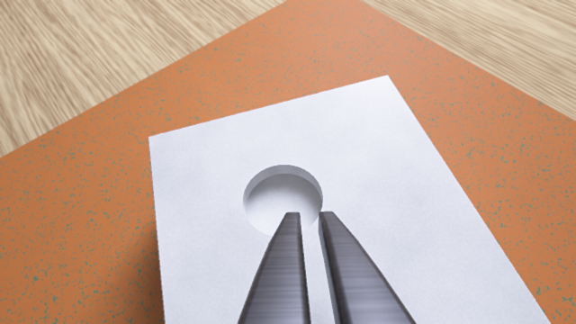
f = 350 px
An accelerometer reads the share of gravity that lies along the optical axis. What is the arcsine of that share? 57 degrees
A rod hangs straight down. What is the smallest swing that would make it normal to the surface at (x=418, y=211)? 0 degrees
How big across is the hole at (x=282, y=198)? 3.5 cm
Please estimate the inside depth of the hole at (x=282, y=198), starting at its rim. 0.8 cm
